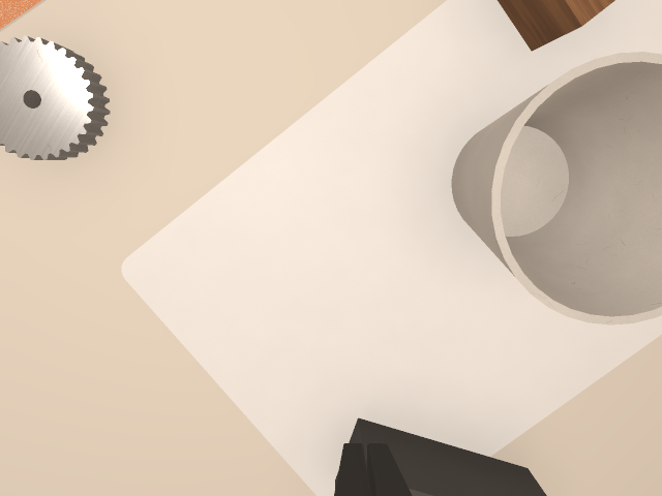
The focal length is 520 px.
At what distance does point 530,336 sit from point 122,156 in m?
0.235

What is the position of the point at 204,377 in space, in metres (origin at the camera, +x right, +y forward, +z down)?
(-0.069, 0.283, 0.071)

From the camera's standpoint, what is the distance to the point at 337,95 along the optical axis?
0.260m

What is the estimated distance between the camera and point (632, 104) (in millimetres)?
199

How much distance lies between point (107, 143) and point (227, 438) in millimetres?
170

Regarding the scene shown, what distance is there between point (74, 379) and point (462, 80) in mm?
257

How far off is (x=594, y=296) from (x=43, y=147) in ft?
0.802

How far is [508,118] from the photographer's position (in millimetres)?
186

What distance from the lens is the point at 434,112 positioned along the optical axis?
26.3cm

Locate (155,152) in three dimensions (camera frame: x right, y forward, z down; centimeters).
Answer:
(-8.8, 26.2, -4.8)

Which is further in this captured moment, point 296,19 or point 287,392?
point 287,392

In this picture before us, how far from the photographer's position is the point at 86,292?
0.272 metres

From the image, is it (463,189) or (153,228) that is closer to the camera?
(463,189)

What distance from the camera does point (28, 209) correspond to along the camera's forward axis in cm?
26.4

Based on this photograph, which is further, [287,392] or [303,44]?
[287,392]

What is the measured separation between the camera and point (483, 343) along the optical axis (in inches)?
11.20

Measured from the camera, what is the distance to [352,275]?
0.904 ft

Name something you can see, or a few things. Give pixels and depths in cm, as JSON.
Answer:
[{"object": "gear", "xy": [61, 105], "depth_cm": 23.7}, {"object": "cup", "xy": [576, 190], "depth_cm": 26.0}]
